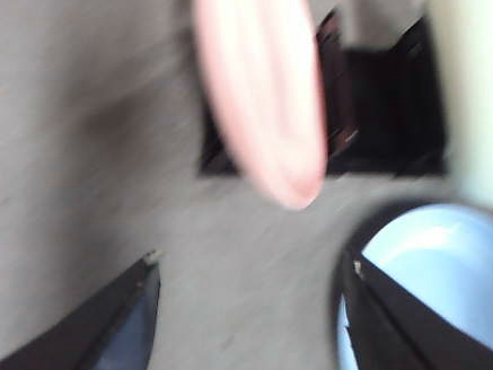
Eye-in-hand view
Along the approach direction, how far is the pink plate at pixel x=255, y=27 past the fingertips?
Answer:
0.272 m
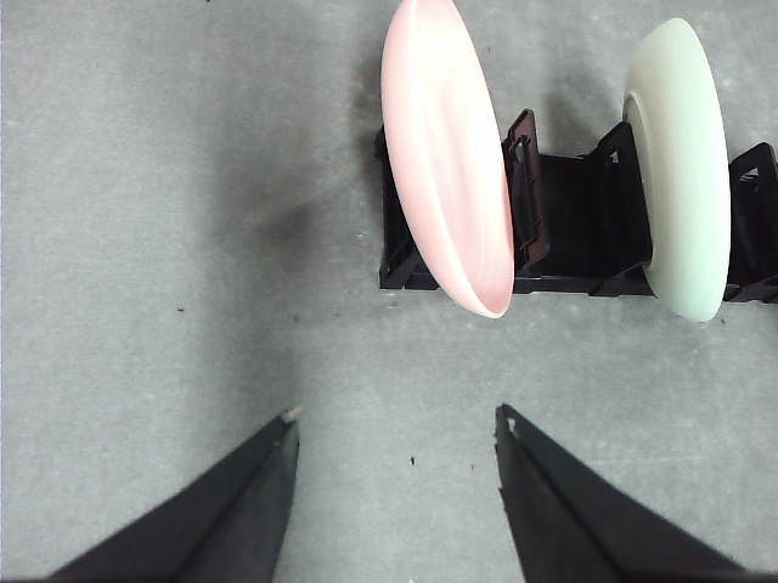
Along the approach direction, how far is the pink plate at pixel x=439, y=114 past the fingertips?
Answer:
0.281 m
